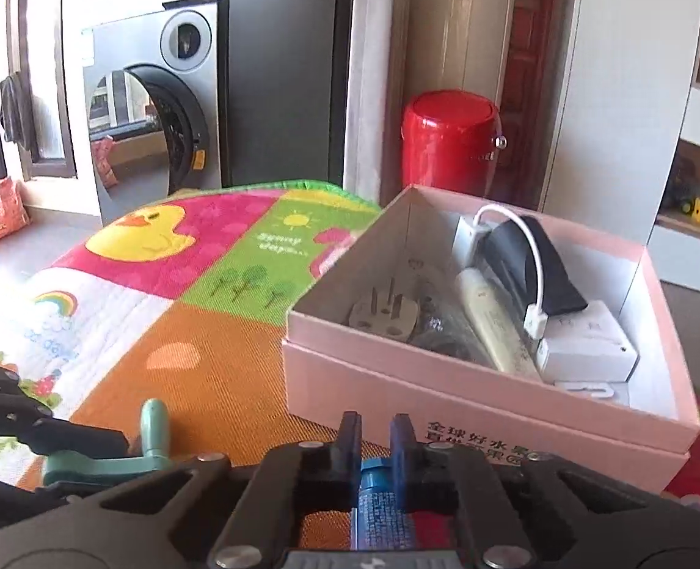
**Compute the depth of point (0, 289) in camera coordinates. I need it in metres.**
I'd say 1.294m.

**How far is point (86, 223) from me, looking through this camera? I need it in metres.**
It's 1.626m away.

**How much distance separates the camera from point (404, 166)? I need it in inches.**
Maybe 45.4in.

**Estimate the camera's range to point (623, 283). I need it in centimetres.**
Point (623, 283) sits about 30.7cm away.

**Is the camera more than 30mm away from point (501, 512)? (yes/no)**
yes

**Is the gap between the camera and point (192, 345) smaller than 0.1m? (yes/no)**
no

